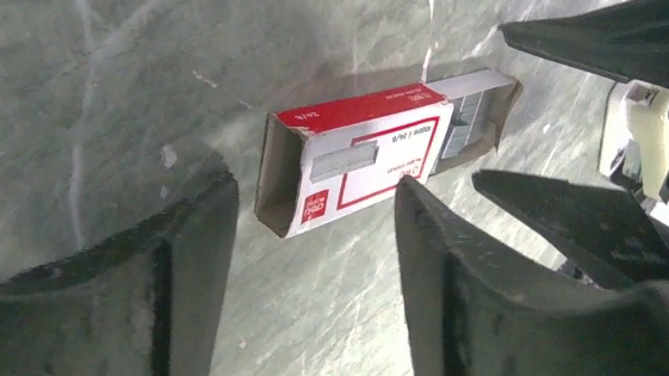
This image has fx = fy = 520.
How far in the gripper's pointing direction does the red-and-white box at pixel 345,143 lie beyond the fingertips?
1.1 centimeters
